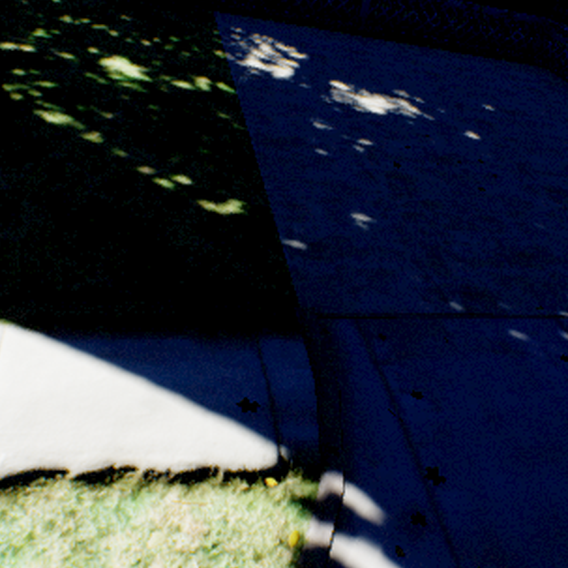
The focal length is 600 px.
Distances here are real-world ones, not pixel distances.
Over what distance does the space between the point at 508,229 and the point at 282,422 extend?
14.5 ft

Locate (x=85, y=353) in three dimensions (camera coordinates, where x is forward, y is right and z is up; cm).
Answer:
(433, -134, -46)

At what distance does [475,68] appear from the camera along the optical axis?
13321mm

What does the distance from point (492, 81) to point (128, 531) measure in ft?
40.2

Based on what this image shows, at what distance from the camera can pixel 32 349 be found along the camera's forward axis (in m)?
4.29

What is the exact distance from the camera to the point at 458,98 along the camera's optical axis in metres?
11.2

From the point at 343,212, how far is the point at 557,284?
2489 millimetres

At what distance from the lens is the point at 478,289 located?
593 cm

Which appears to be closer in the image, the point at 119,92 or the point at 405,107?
the point at 119,92

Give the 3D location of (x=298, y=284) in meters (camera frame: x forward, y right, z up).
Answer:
(5.53, 0.16, 0.01)

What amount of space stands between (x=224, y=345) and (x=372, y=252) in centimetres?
224

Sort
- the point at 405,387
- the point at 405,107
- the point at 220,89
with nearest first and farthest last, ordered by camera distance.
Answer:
the point at 405,387 → the point at 220,89 → the point at 405,107

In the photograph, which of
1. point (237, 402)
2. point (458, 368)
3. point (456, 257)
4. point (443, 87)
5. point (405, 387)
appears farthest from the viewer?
point (443, 87)

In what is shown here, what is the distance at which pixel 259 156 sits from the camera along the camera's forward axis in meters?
7.56

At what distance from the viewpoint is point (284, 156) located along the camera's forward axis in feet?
25.2

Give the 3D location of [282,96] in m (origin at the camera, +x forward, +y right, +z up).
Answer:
(9.46, 0.01, 2.99)

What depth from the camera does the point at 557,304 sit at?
5.94 metres

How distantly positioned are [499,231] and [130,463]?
515cm

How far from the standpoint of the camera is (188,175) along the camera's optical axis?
22.5 feet

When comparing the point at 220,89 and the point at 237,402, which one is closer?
the point at 237,402

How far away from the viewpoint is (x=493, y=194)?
25.9 feet

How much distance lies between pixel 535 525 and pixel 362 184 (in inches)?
184

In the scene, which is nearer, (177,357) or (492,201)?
(177,357)
